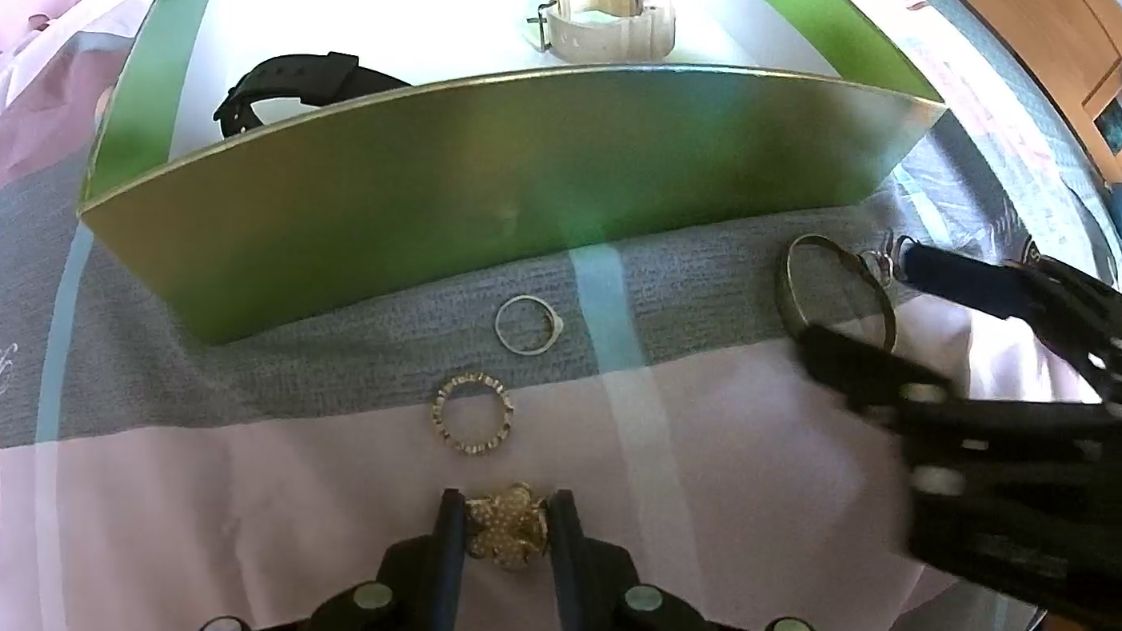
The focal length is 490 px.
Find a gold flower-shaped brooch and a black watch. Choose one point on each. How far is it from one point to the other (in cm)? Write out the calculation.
Gold flower-shaped brooch: pixel (508, 533), depth ≈ 11.9 cm
Black watch: pixel (300, 85), depth ≈ 11.4 cm
Offset across the image ≈ 13.7 cm
Depth offset = 11.9 − 11.4 = 0.5 cm
Distance = √(offset across the image² + depth offset²) = √(13.7² + 0.5²) = 13.7 cm
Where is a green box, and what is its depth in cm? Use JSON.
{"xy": [504, 191], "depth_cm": 11.3}
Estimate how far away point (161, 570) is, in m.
0.11
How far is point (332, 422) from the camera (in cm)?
12.9
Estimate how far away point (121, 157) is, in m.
0.08
